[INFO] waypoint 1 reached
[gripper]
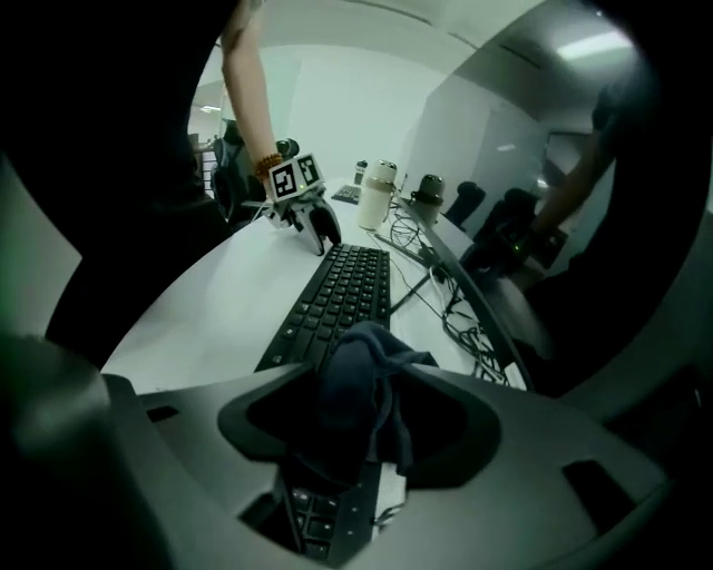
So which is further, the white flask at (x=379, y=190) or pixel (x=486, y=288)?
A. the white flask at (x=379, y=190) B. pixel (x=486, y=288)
A.
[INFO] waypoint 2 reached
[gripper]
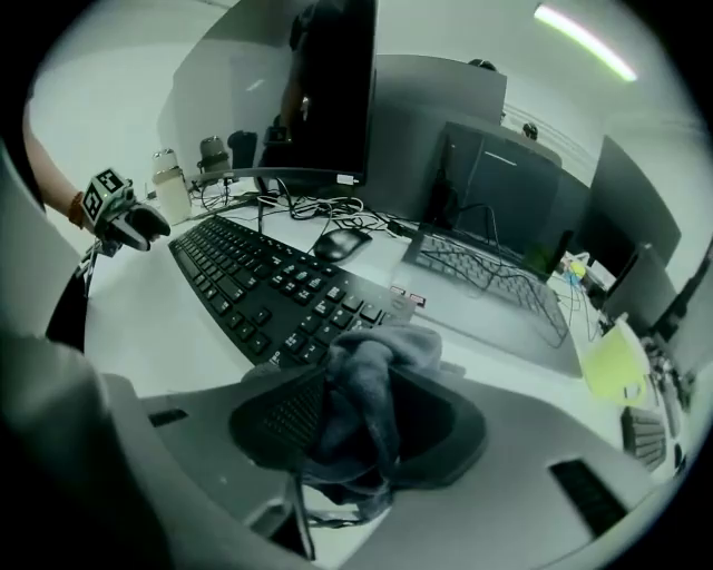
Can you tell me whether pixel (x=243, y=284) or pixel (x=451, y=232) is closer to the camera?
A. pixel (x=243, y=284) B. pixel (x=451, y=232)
A.
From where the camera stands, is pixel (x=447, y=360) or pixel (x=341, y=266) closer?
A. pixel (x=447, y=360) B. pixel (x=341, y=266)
A.
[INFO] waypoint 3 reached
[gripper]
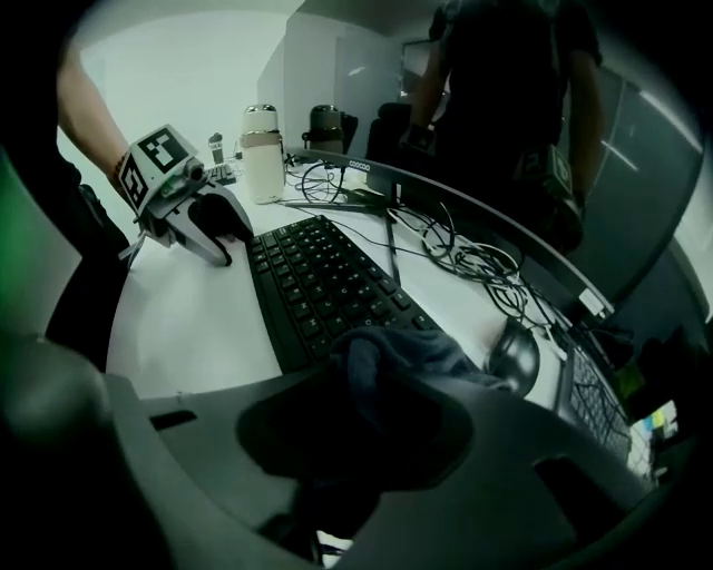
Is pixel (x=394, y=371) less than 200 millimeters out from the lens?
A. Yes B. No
A.
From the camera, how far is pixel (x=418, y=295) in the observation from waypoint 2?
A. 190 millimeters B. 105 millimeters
A.
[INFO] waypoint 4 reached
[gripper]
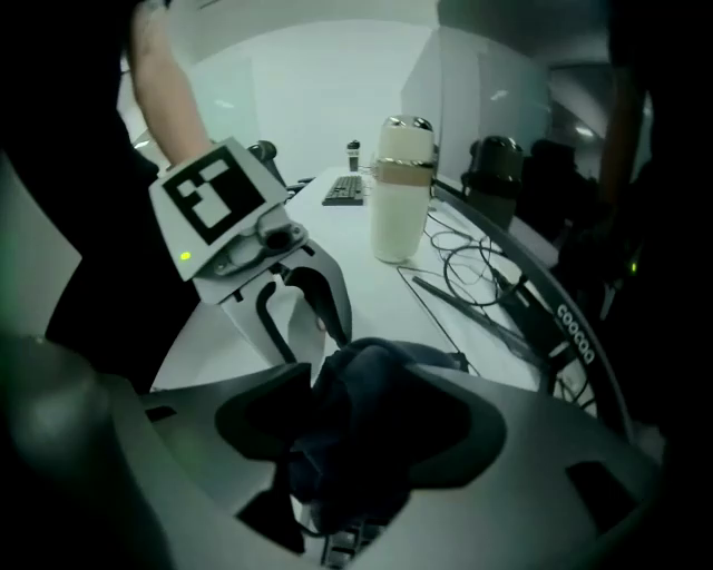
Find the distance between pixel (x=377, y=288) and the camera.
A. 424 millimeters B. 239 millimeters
B.
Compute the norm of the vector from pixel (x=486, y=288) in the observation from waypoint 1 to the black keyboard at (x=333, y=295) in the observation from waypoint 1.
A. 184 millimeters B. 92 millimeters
A.
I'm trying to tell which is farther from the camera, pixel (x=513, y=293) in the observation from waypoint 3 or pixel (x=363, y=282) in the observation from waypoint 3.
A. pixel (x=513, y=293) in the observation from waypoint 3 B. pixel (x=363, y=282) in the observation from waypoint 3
A.
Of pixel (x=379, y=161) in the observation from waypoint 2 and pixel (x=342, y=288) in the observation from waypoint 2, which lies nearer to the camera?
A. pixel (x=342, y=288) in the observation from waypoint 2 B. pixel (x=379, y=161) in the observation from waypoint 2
A.
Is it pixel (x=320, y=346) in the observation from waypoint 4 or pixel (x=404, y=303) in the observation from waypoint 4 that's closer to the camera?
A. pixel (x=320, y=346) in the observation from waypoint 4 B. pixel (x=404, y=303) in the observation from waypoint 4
A.
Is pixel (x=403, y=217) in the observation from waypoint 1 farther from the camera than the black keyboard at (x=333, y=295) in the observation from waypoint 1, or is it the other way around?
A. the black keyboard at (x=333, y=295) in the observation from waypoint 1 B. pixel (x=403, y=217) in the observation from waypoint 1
B.
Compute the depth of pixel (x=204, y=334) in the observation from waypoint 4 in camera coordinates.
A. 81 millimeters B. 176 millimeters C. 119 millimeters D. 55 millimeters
B.
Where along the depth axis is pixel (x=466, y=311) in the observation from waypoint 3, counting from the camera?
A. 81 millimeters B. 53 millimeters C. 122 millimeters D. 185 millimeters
D.
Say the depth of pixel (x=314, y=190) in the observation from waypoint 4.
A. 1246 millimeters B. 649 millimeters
B.
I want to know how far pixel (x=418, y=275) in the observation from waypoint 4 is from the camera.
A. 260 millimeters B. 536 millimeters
A.
